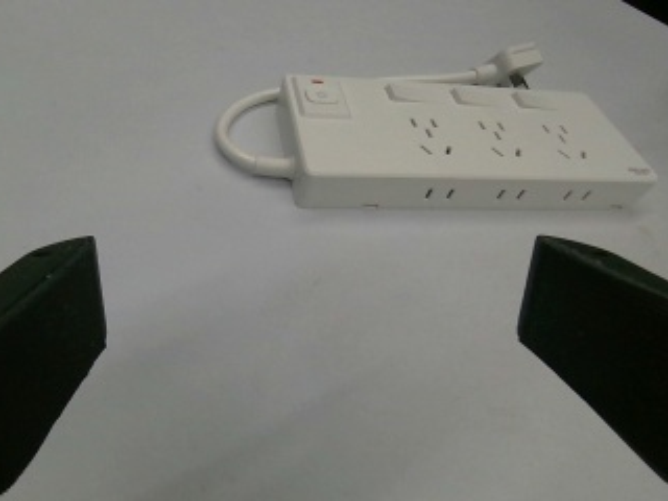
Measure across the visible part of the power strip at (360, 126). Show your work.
Actual span ≈ 25.0 cm
Endpoints: (216, 126), (614, 126)
Span in pixels = 614 − 216 = 398 px
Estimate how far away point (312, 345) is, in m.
0.193
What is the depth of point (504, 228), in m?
0.252
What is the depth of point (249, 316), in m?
0.197
